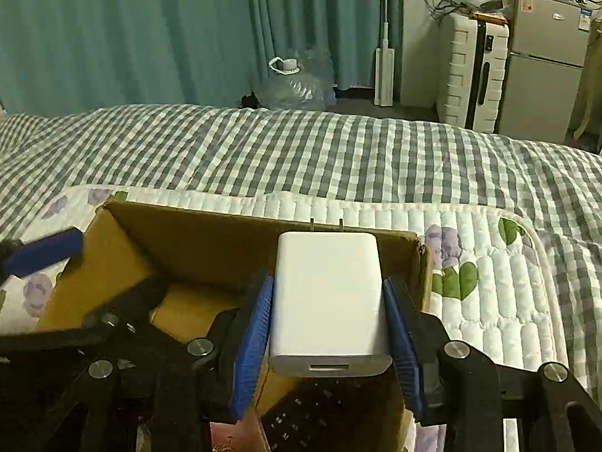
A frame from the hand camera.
To drag the cardboard box at [210, 253] away from the centre of the photo, which way should it be pulled, right or left?
Left.
If the image were cropped to keep only x < width / 2, would the part of the cardboard box at [210, 253] be cut out?
No.
